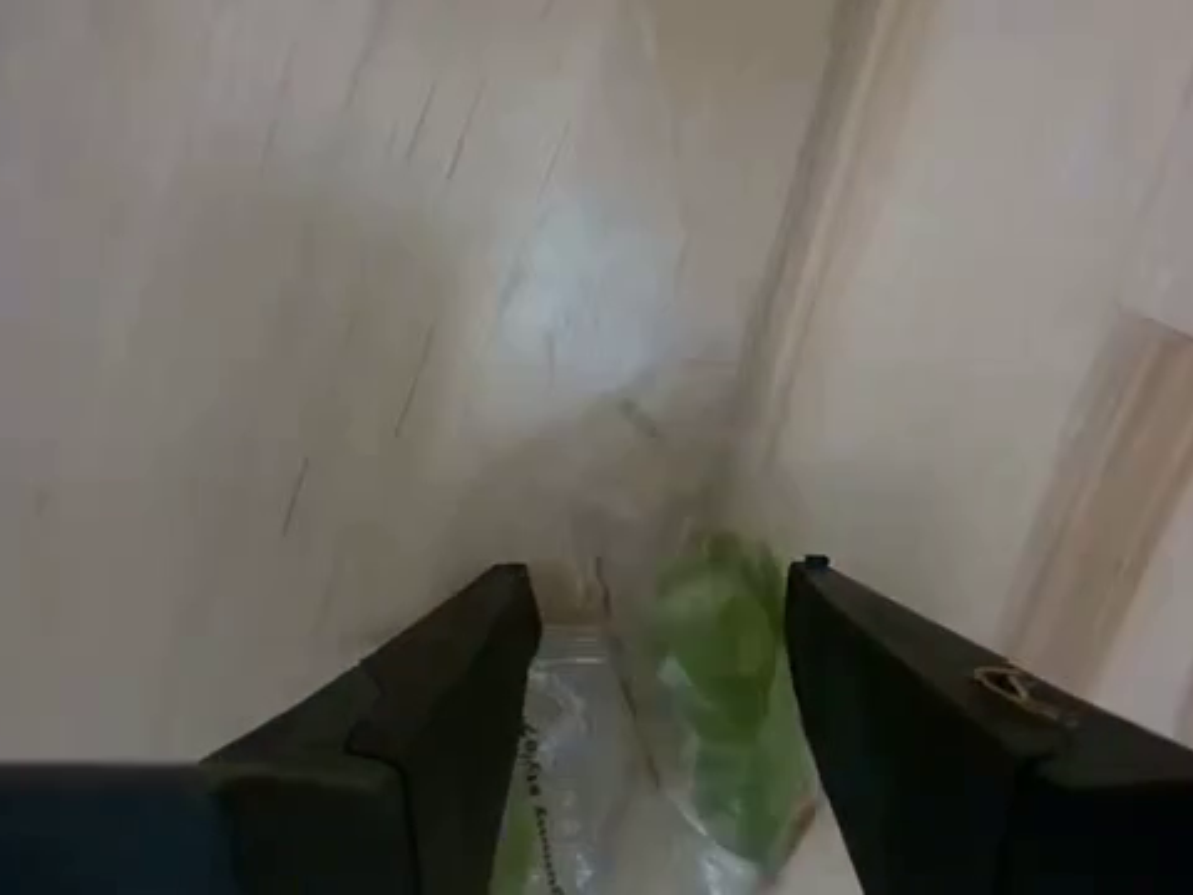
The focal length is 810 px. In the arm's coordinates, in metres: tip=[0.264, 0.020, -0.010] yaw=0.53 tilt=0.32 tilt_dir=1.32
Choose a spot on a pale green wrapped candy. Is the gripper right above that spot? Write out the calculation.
Pale green wrapped candy: pixel (726, 672)
Where the gripper would land: (652, 591)
Error right in the image: about 0.010 m
Error up in the image: about -0.012 m
Image right, in the arm's axes = (cos(yaw), sin(yaw)) = (cos(0.53), sin(0.53)) = (0.863, 0.506)
Image up, in the arm's axes = (-sin(yaw), cos(yaw)) = (-0.506, 0.863)
Move = error right * image right + error up * image up = 0.010 * (0.863, 0.506) + (-0.012) * (-0.506, 0.863) = (0.015, -0.005) m
Target = tip + move = (0.264, 0.020) + (0.015, -0.005) = (0.279, 0.015) m
Distance to move = sqrt(0.015^2 + (-0.005)^2) = 0.016 m
Lined up (within 0.02 m)? 0.016 < 0.02, so yes
